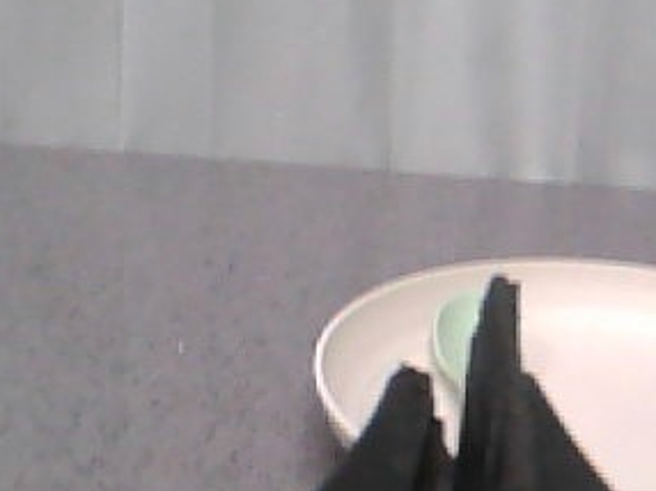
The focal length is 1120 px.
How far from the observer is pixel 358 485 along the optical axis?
0.315 feet

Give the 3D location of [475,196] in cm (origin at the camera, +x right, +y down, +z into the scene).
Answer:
(9.6, -3.2, 72.9)

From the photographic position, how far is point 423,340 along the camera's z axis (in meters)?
0.457

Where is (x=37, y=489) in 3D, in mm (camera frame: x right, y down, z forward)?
(-90, 76, 374)

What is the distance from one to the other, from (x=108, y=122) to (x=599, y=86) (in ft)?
1.100

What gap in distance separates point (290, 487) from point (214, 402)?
70mm

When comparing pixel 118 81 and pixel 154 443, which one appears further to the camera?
pixel 118 81

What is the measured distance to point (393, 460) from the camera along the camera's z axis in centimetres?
10.1

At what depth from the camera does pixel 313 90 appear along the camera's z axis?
2.518 ft

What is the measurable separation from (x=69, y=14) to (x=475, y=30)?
0.882ft

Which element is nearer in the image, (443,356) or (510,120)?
(443,356)

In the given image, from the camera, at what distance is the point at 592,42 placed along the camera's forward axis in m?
0.738

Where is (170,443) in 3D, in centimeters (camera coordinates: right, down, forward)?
(-5.3, 6.8, 40.3)

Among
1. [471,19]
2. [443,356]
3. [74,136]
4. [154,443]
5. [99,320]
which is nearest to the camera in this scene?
[154,443]

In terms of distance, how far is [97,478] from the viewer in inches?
14.99

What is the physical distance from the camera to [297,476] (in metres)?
0.383

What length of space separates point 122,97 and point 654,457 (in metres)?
0.495

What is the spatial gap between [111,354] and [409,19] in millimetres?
363

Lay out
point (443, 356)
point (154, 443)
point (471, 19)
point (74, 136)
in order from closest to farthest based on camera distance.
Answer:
1. point (154, 443)
2. point (443, 356)
3. point (471, 19)
4. point (74, 136)

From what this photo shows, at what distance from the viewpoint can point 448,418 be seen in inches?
16.16

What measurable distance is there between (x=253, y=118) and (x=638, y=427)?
0.427 meters

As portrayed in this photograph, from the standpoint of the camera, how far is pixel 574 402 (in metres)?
0.436

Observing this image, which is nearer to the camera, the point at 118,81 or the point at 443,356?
the point at 443,356
